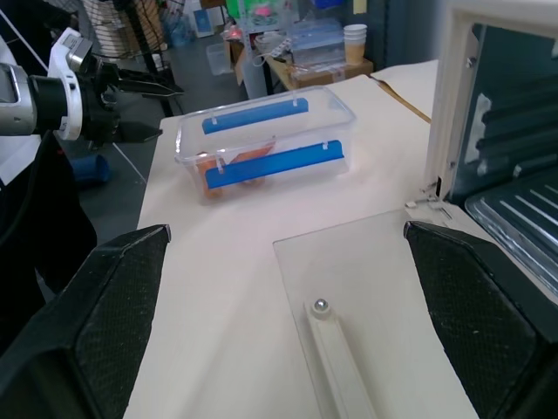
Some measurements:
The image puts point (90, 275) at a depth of 3 in.
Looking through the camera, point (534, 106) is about 10 in away.
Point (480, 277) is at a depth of 3 in.
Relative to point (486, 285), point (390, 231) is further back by 10 in.
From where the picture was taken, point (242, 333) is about 10 in away.
